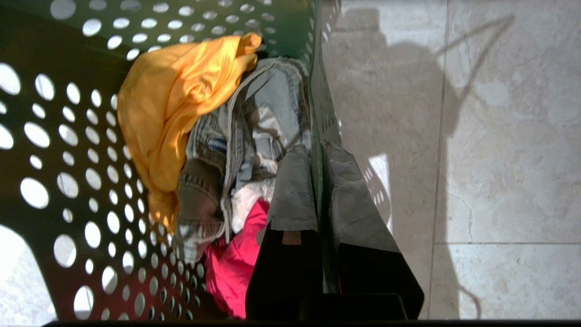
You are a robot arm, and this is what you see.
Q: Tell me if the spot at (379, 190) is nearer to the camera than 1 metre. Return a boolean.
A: True
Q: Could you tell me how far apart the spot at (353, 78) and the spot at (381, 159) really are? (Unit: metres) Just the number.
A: 0.138
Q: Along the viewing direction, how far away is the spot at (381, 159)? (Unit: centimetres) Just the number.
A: 47.9
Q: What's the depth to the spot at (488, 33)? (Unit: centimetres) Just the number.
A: 43.0
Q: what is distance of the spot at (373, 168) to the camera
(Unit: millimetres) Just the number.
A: 482
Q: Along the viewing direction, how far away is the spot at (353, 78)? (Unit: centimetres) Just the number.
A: 46.3
